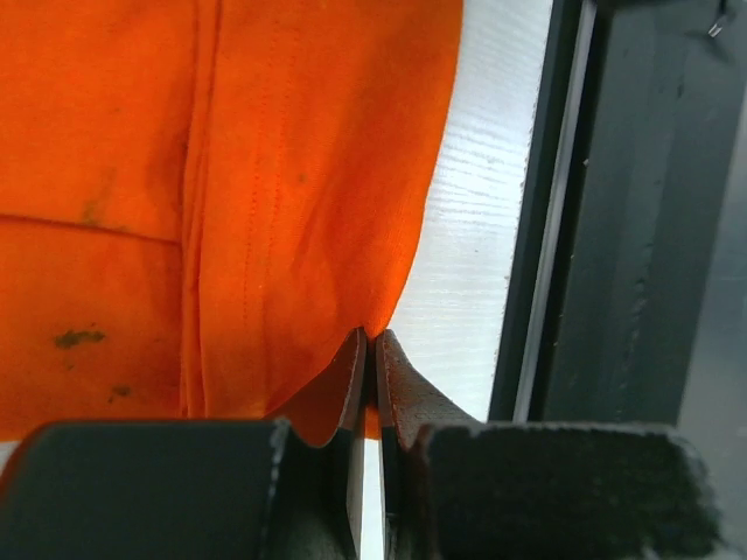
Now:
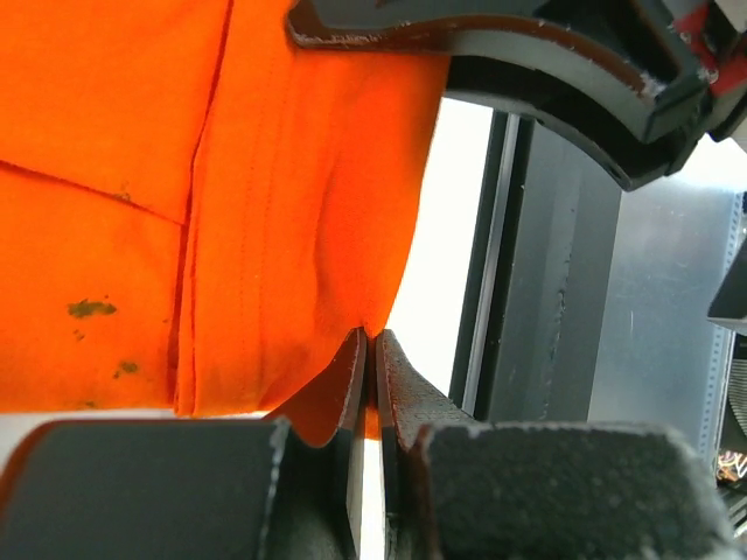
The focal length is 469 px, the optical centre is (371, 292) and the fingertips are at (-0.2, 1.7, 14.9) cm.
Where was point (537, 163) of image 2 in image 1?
[608, 125]
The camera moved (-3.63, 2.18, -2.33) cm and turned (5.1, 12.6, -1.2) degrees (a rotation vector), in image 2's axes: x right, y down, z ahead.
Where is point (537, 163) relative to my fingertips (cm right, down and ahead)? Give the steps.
Same point in image 1: (608, 125)
Lens distortion: small
Corrected for the turn = (608, 125) rotated by (-5.1, -12.6, 1.2) degrees = (488, 185)
Shift in x = 488 - 537 = -49 px
Pixels from centre = 488 - 371 = 117 px
Depth = (focal length * move right - pixels from centre * move ahead) / shift = (469 * (-3.63) - 117 * (-2.33)) / (-49) = (-1702.47 - (-272.61)) / (-49) = -1429.86 / (-49) = 29.2 cm
Right of the camera ~ 10.5 cm
Down from the camera ~ -8.1 cm
From the fingertips = (right, down, depth) - fingertips = (10.5, -8.1, 29.2) - (-0.2, 1.7, 14.9) = (10.7, -9.8, 14.3) cm
Between the fingers? no
